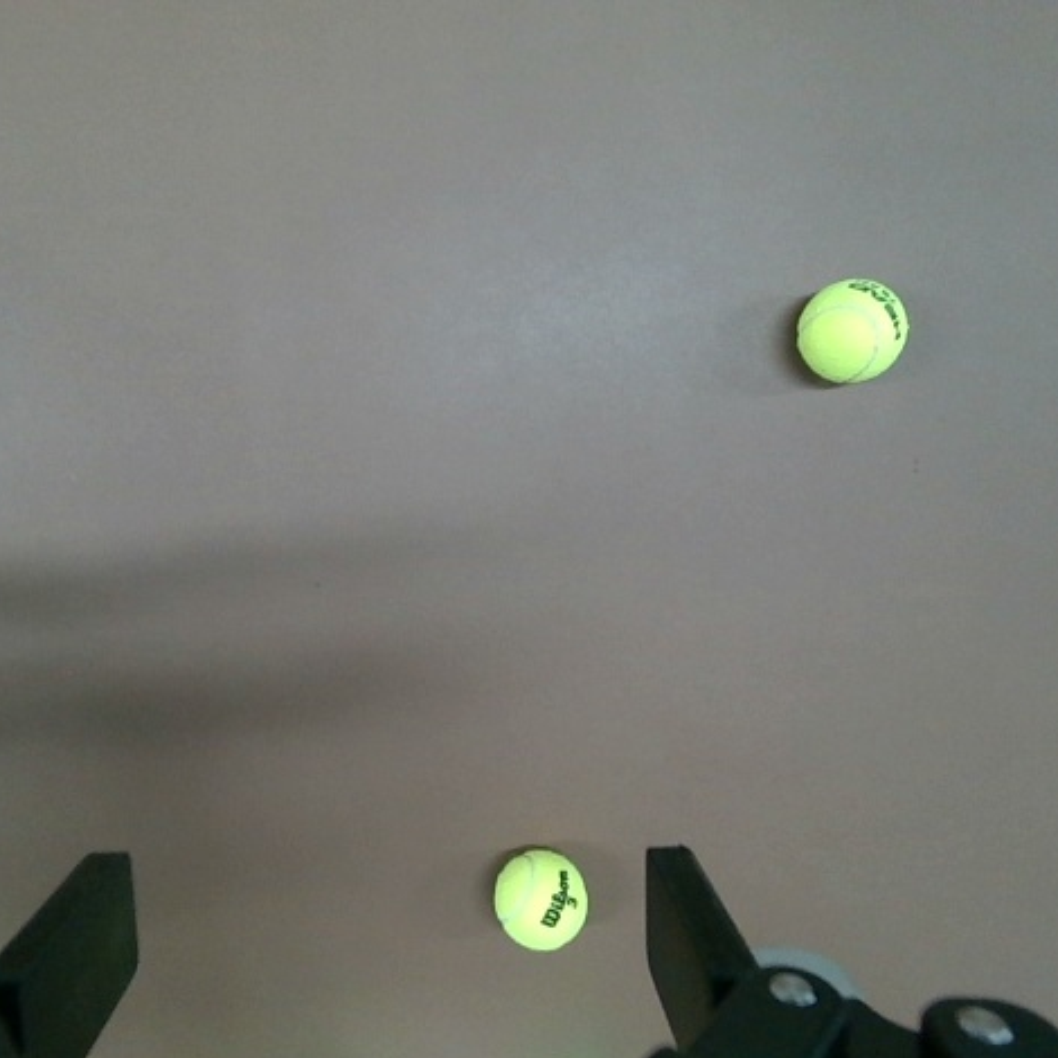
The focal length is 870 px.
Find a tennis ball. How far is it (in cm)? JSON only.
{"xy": [856, 320], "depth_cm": 54.4}
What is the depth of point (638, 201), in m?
0.591
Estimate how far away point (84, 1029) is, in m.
0.128
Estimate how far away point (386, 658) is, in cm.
64.4
